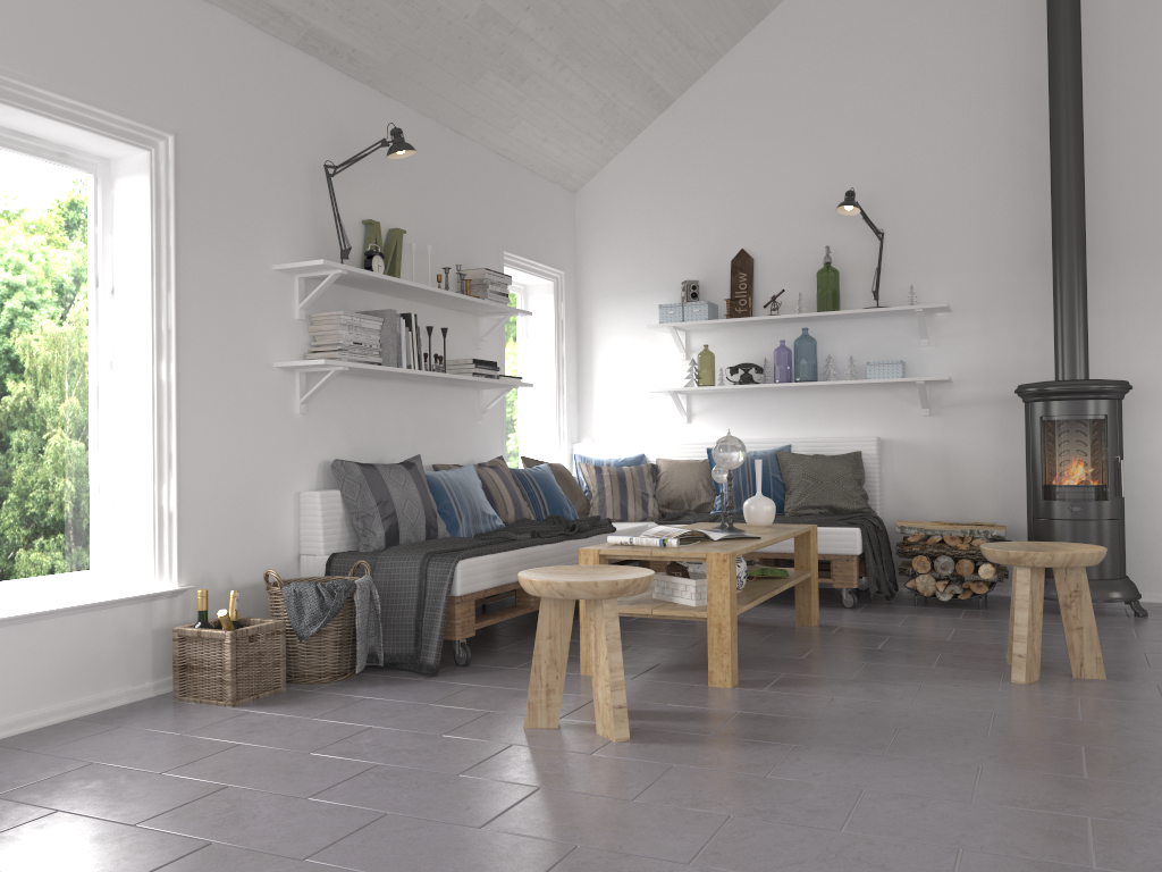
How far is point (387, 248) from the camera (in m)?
4.852
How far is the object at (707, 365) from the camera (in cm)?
636.2
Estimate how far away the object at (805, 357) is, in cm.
609.7
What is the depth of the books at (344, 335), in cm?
453.3
